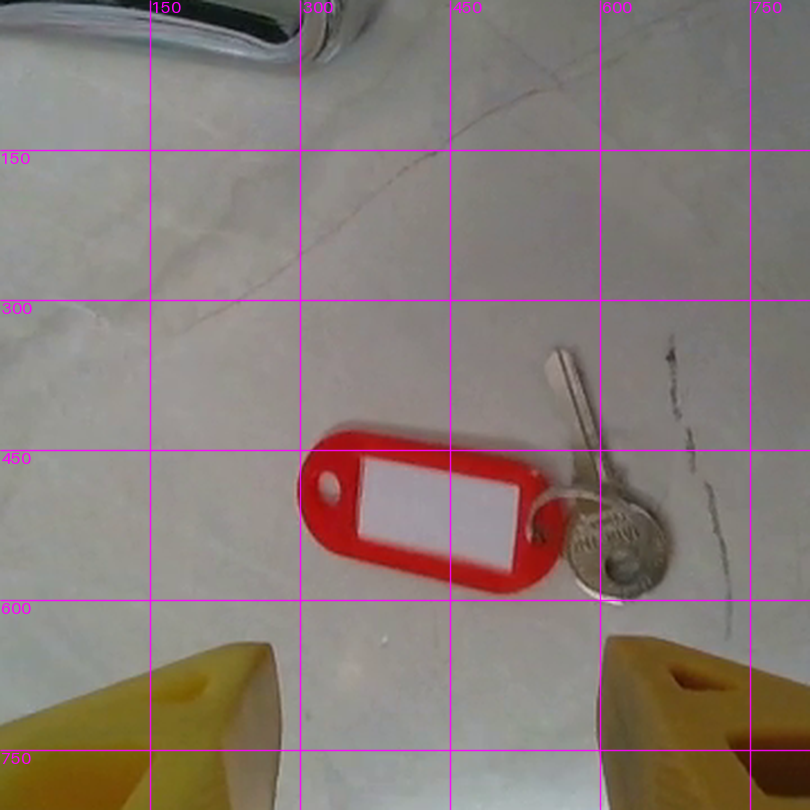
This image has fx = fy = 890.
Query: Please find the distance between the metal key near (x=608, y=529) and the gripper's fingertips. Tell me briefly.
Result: roughly 5.3 centimeters
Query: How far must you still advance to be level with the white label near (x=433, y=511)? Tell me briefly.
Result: Approximately 5.5 centimeters.
